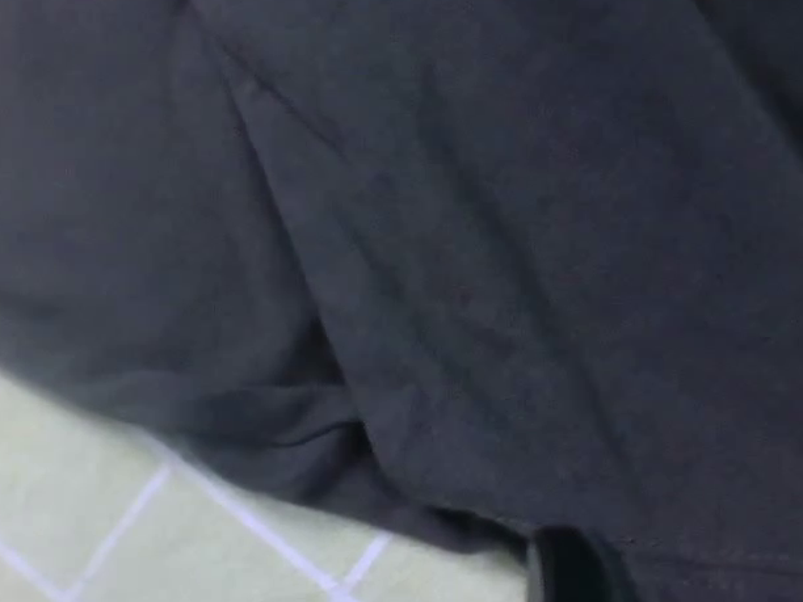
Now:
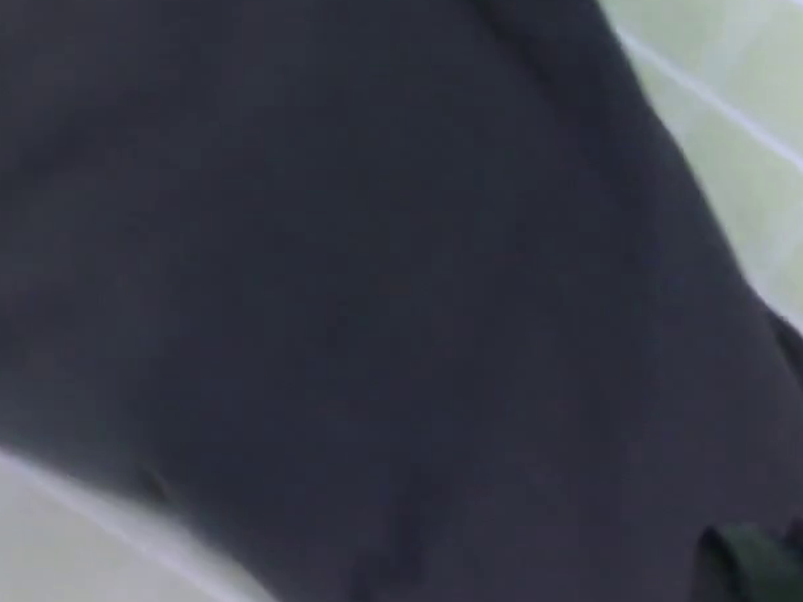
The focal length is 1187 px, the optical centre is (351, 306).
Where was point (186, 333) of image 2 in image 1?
out of view
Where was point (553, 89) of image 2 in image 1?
out of view
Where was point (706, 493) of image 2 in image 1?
out of view
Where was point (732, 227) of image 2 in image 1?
out of view
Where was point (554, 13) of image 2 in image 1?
out of view
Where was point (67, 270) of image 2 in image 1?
out of view
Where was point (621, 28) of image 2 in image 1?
out of view
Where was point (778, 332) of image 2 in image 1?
out of view
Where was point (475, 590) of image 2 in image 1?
out of view
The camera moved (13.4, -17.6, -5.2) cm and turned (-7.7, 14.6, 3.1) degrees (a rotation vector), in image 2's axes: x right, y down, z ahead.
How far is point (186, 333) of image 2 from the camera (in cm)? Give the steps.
In image 1: out of view, so can't triangulate
Depth ≈ 32.1 cm
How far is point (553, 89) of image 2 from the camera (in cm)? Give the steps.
In image 1: out of view, so can't triangulate
Depth ≈ 33.1 cm
